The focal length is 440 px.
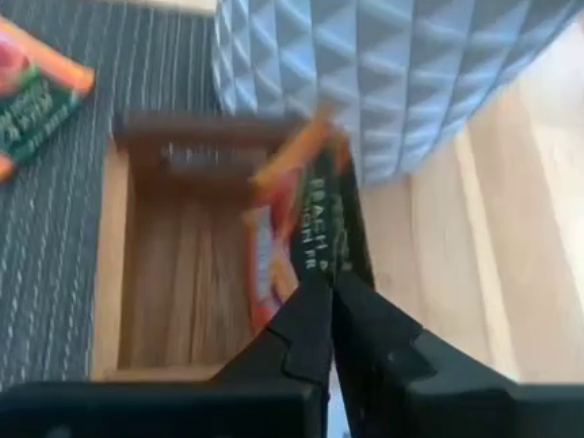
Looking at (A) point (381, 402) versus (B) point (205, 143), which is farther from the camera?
(B) point (205, 143)

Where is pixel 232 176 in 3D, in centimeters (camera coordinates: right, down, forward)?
(-2.4, -1.6, 17.4)

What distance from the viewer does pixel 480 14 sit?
0.395 ft

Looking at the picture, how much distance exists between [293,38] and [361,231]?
0.230 feet

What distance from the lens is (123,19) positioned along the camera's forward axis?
0.749 ft

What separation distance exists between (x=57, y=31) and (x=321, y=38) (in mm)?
152

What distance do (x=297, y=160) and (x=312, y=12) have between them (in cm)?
4.5

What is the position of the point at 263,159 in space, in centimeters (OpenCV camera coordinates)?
(-1.1, -2.2, 16.4)

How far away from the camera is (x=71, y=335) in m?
0.17

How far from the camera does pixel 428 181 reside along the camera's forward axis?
243 millimetres

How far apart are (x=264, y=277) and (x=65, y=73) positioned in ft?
0.49

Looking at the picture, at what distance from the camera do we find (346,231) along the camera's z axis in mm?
120

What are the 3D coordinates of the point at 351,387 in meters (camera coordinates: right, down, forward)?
(0.011, 0.033, 0.085)

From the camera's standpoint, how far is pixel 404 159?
20.1 cm

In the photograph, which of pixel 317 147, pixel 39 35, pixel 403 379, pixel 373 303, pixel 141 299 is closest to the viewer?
pixel 403 379

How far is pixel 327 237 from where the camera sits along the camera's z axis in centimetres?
12.0

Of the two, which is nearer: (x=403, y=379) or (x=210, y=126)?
(x=403, y=379)

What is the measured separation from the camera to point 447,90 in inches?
5.92

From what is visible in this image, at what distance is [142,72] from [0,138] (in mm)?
73

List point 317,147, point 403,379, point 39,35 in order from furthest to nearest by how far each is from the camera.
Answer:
point 39,35, point 317,147, point 403,379

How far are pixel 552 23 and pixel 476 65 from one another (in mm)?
23

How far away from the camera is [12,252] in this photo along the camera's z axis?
0.17 metres

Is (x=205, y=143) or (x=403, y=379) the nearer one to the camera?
(x=403, y=379)
